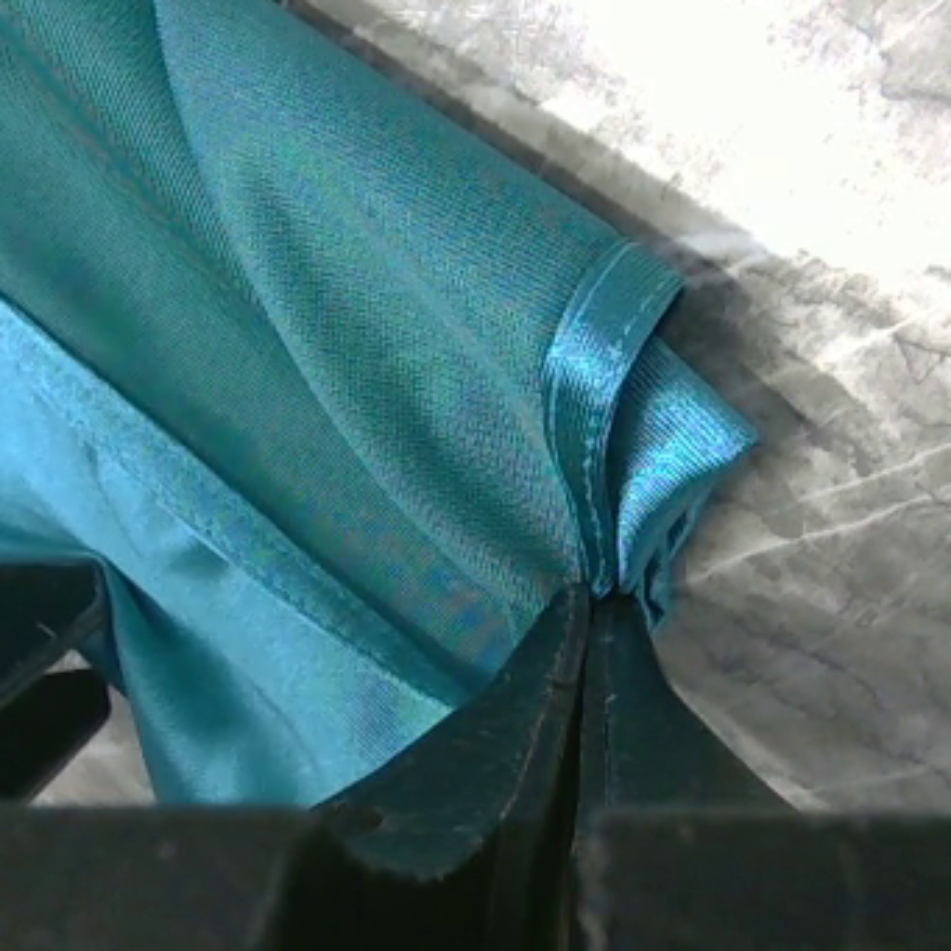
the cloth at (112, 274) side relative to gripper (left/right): left
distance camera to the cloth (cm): 16.1
